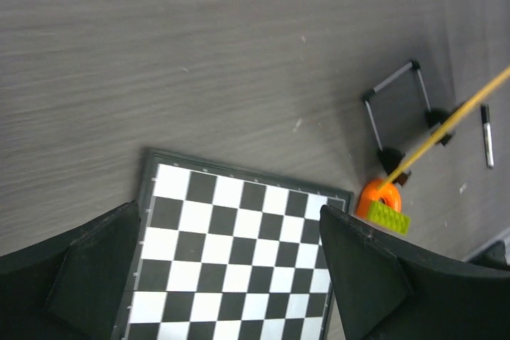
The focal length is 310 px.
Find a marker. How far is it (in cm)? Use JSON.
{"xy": [484, 111], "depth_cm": 65.0}
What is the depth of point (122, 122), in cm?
34.0
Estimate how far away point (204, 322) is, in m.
0.376
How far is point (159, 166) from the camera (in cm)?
34.2
